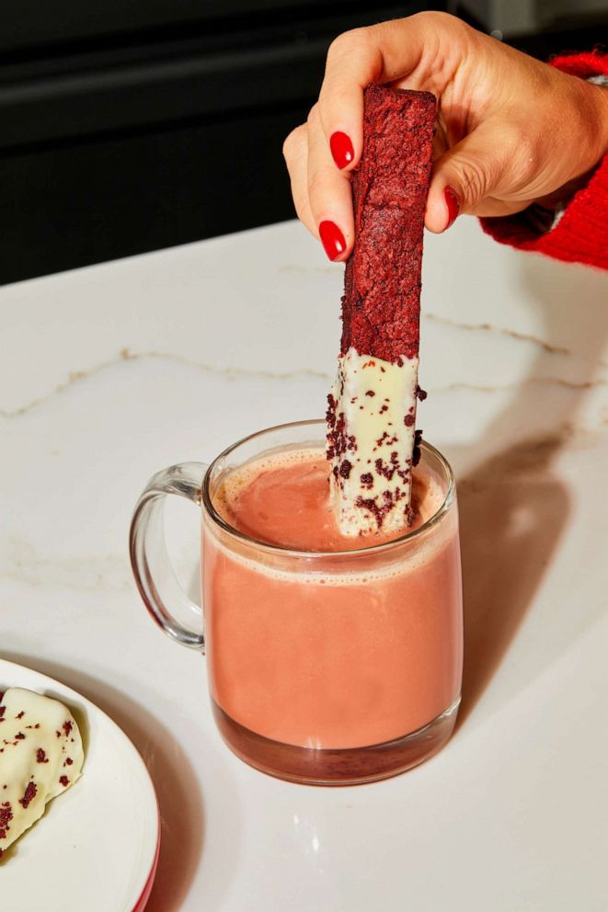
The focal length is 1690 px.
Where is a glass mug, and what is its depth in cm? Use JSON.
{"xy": [315, 628], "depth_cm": 54.6}
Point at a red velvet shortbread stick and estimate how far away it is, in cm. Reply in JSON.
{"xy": [383, 317], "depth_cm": 54.0}
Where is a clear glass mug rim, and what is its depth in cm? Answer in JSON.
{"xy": [318, 554], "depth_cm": 53.5}
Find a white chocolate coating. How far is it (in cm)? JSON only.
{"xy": [372, 442], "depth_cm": 55.4}
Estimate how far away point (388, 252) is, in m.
0.538
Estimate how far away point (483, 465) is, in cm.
75.7
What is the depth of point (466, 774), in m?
0.581
